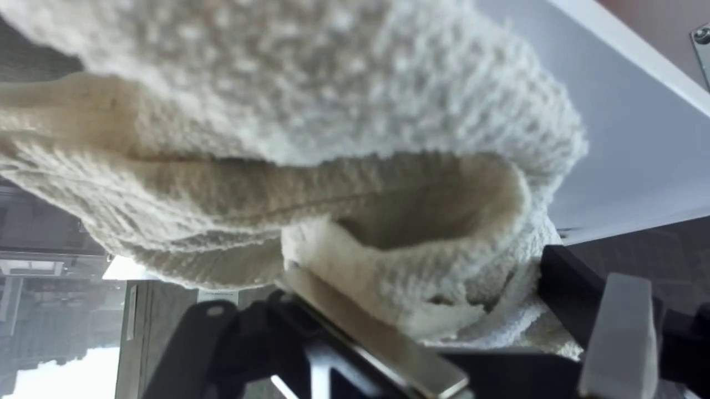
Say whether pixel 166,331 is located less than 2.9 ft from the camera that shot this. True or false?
False.

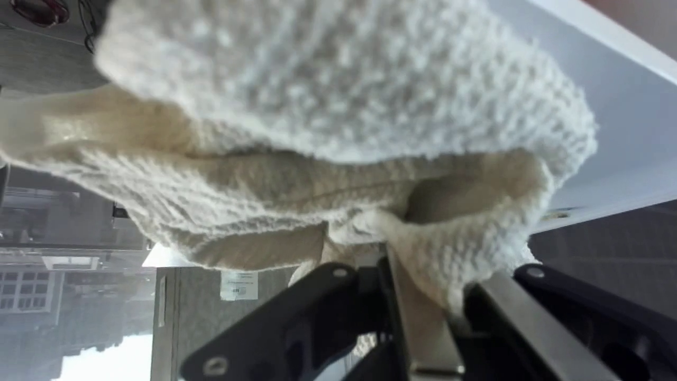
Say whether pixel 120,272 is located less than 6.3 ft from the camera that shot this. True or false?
False.

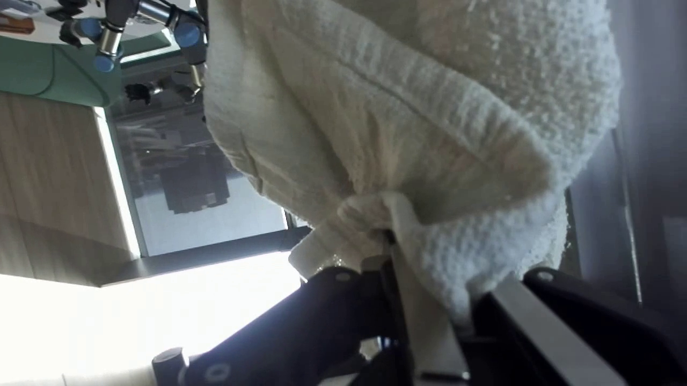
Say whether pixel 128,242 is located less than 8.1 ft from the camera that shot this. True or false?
False.

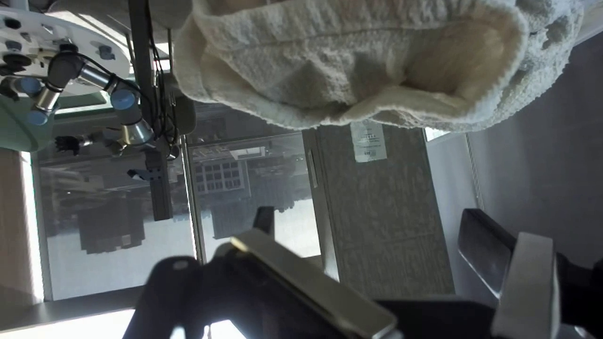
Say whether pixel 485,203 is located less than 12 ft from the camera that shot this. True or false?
True.

